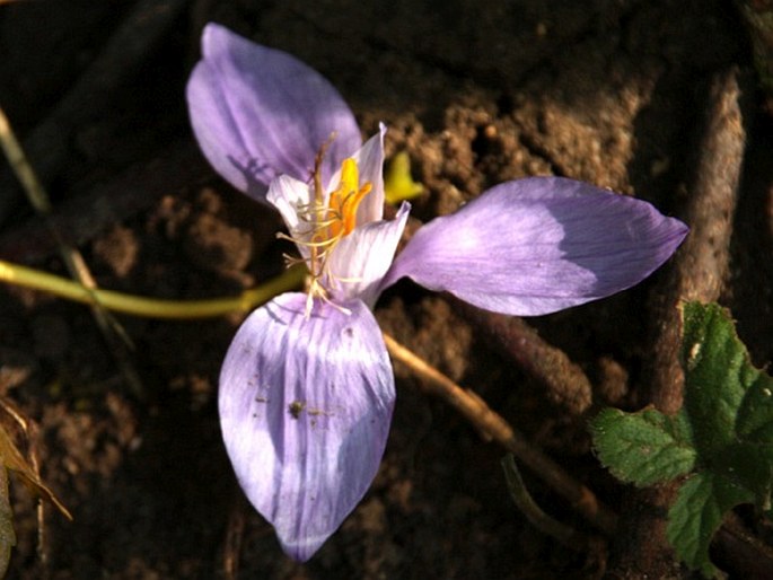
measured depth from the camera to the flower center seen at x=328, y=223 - 26.5 cm.
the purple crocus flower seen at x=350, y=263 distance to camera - 26.4 cm.
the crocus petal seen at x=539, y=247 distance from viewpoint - 25.9 cm.
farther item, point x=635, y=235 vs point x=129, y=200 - Point x=129, y=200.
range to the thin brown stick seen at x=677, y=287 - 27.0 cm.
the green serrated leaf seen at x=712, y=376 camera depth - 25.2 cm.
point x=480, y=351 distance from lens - 28.0 cm.
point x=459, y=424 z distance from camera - 27.9 cm.
